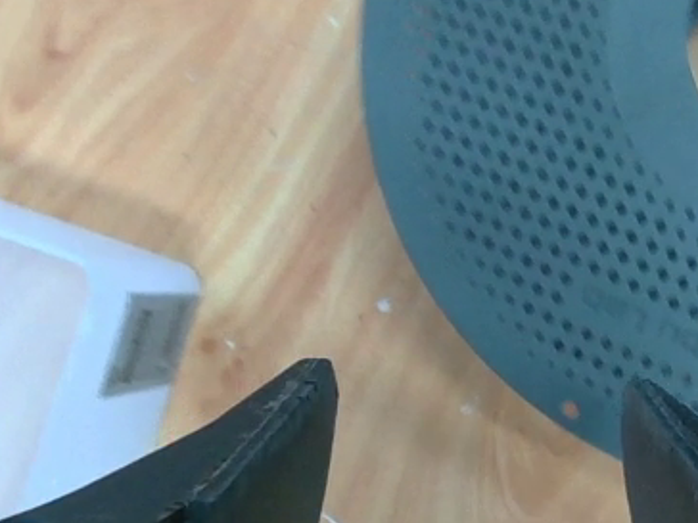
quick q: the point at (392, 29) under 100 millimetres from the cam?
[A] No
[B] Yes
[A]

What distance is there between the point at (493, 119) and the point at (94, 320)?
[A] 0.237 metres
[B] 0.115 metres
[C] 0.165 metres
[B]

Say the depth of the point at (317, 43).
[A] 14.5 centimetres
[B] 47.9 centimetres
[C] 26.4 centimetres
[C]

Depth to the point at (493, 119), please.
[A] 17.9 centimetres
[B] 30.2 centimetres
[A]

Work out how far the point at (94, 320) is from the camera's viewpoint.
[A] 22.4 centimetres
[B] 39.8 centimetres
[A]

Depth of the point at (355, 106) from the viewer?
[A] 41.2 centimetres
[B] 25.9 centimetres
[B]

